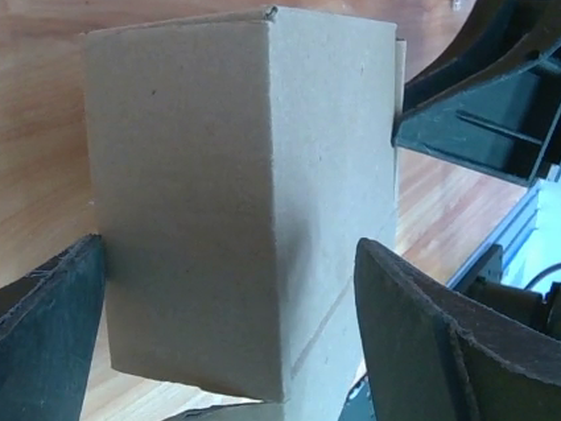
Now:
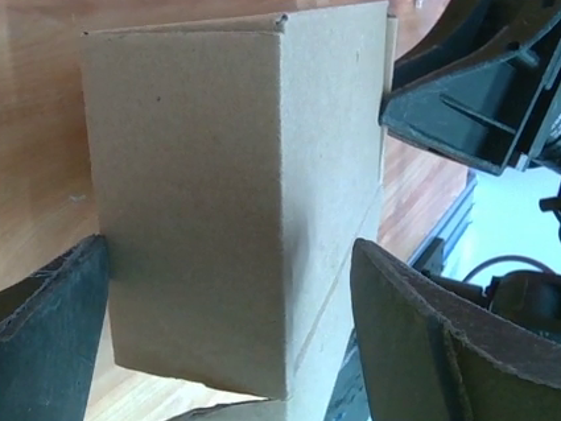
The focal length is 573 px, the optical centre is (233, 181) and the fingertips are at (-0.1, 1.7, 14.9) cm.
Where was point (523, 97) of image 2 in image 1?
[549, 106]
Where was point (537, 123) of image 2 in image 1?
out of view
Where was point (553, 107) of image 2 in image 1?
out of view
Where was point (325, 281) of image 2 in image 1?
[330, 290]
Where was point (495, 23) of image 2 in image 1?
[519, 29]
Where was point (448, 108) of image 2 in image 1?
[466, 124]
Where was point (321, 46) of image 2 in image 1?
[317, 48]
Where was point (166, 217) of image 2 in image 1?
[161, 211]
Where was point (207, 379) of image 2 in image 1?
[203, 381]
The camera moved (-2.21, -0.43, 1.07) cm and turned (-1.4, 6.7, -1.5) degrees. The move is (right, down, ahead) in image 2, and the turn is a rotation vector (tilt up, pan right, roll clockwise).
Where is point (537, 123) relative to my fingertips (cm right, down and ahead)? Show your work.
In image 1: out of view, so can't triangulate
Depth ≈ 30.7 cm
Right of the camera ≈ 16.5 cm
Down from the camera ≈ -3.1 cm
From the fingertips = (right, down, depth) - fingertips = (16.5, -3.1, 30.7) - (-0.1, 1.7, 14.9) = (16.6, -4.8, 15.8) cm
If I closed now, would that point be between the fingertips? no
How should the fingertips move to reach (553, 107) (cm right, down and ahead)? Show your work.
In image 1: out of view, so can't triangulate
Depth ≈ 30.5 cm
Right of the camera ≈ 17.2 cm
Down from the camera ≈ -4.0 cm
From the fingertips = (right, down, depth) - fingertips = (17.2, -4.0, 30.5) - (-0.1, 1.7, 14.9) = (17.3, -5.7, 15.6) cm
If I closed now, would that point be between the fingertips? no
